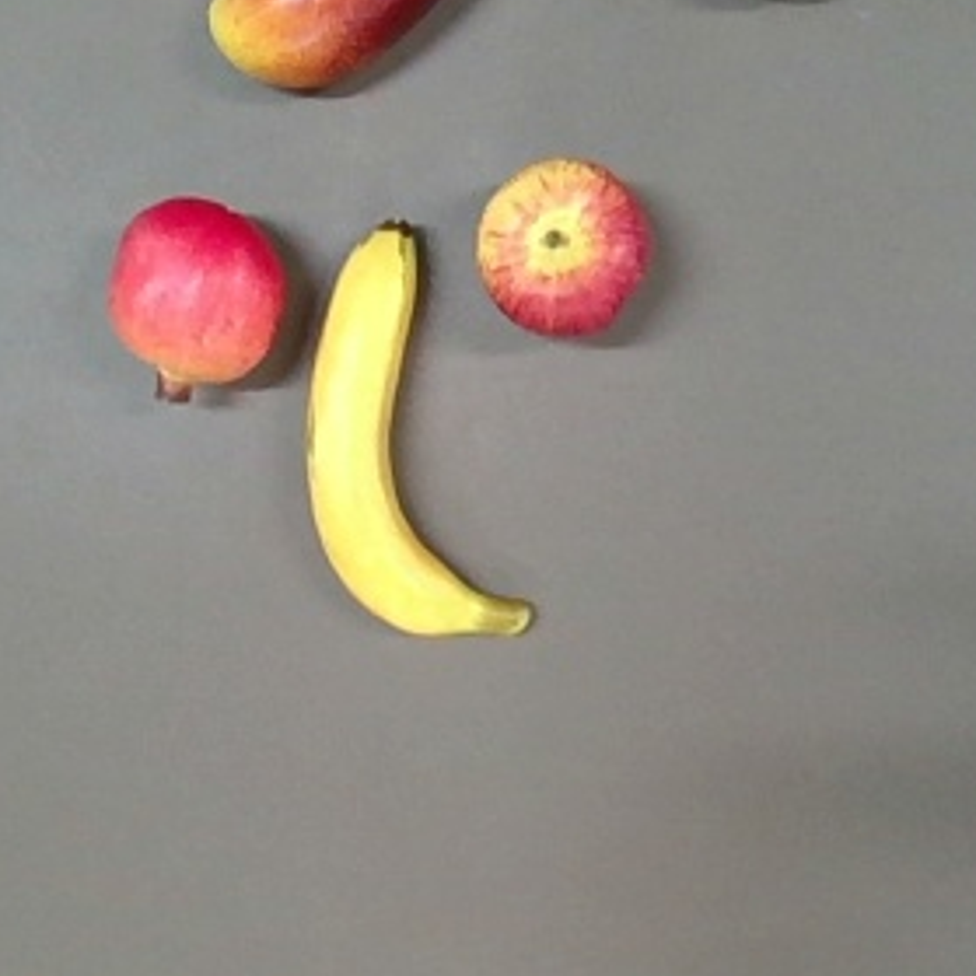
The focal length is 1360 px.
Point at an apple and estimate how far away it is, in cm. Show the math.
Position in the image: (564, 239)
Opposite edges: (501, 309), (625, 185)
Span in the image = sqrt((625 - 501)**2 + (309 - 185)**2) = 175 px
Physical span ~ 7.0 cm
Depth = focal length * physical span / span in the image = 1360 * 7.0 / 175 = 54.4 cm
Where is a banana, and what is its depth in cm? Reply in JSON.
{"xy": [372, 543], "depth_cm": 61.0}
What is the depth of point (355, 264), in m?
0.60
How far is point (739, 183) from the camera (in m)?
0.60
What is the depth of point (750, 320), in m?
0.61
